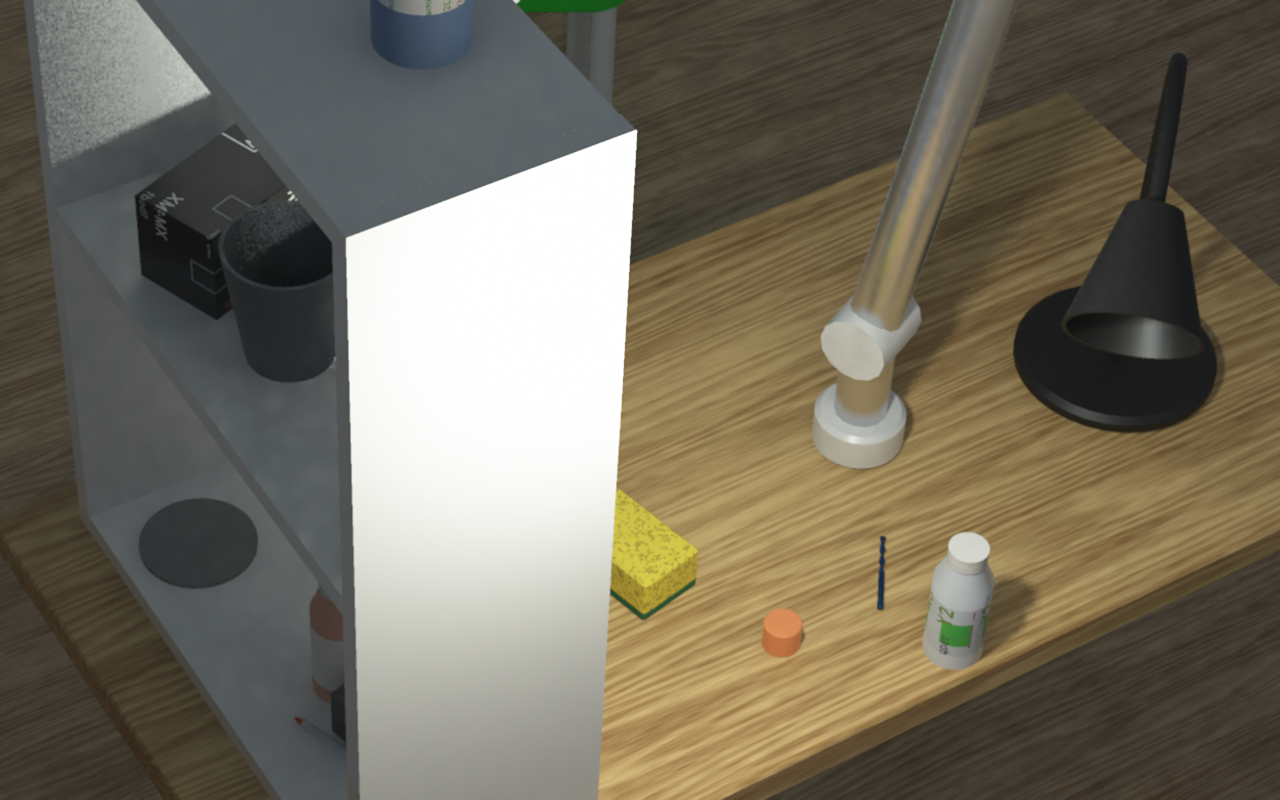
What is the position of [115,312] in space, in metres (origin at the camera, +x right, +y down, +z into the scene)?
(-0.378, -0.063, 2.377)

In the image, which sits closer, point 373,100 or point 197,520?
point 373,100

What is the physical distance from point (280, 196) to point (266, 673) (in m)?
0.391

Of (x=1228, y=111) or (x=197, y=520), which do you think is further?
(x=1228, y=111)

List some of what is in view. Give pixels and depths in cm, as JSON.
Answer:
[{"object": "sponge", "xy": [648, 559], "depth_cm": 246.5}, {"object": "cup", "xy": [281, 290], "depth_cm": 209.4}]

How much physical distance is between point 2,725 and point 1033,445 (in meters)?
1.299

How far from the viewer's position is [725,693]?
242.8cm

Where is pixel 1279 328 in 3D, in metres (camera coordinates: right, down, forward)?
(0.530, -0.059, 2.734)

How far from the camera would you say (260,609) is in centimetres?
244.3

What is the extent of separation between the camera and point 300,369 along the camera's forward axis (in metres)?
2.161

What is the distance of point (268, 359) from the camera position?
7.065 ft

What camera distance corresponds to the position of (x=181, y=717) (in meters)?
2.389

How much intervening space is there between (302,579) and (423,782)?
1.068 ft

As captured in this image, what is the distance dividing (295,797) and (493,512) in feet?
1.258

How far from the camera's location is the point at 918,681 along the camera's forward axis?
8.019 feet

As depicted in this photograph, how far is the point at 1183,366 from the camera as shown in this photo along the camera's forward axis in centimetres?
267.1

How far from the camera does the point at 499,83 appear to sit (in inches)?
75.12

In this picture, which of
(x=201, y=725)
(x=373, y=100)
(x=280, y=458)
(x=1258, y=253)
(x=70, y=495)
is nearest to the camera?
(x=373, y=100)
